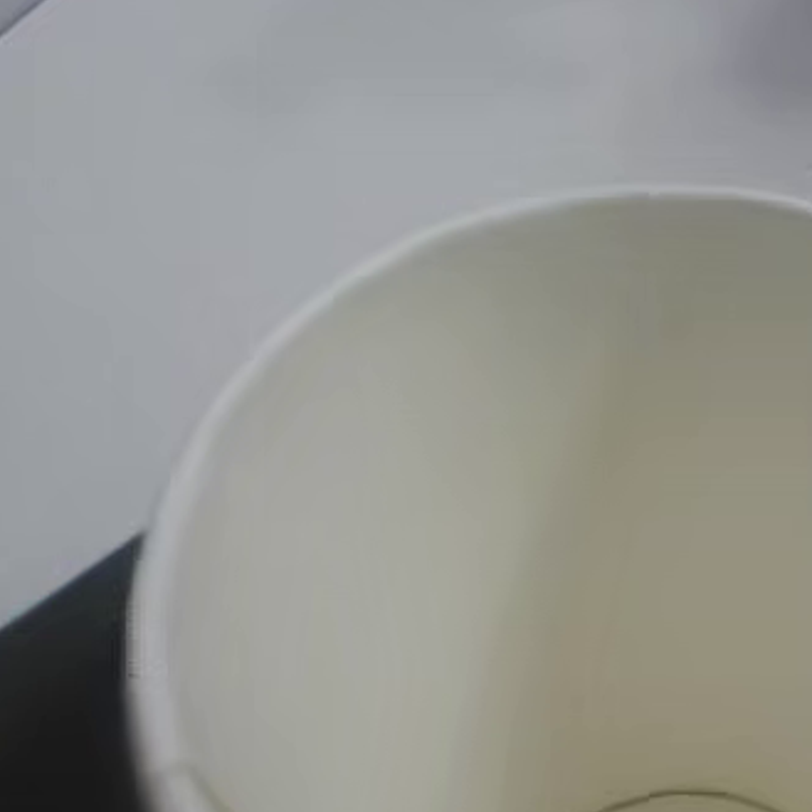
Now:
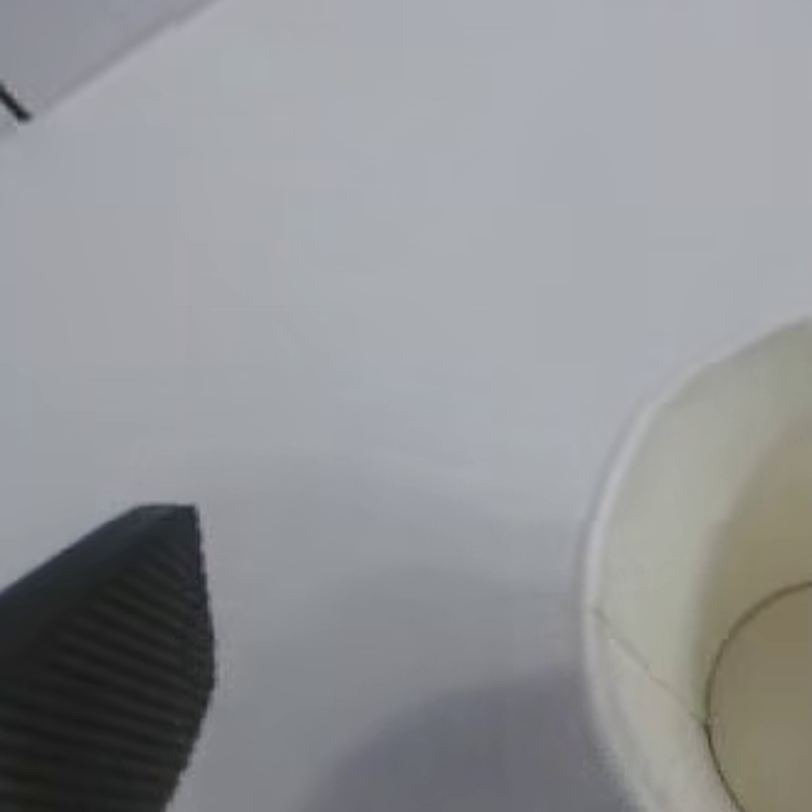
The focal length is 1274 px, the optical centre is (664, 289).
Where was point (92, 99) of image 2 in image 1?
out of view
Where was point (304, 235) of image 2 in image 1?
out of view
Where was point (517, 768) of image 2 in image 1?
out of view
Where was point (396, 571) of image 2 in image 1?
out of view
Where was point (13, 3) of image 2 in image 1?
out of view
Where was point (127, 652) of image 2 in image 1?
on the gripper
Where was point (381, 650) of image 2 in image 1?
out of view
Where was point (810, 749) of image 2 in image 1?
out of view
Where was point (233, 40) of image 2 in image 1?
out of view
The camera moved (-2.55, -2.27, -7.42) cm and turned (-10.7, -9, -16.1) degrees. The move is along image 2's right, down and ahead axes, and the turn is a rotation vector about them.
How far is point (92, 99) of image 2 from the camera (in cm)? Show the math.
In image 1: out of view, so can't triangulate
Estimated depth ≈ 38.8 cm
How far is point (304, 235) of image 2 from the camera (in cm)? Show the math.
In image 1: out of view, so can't triangulate
Estimated depth ≈ 36.4 cm
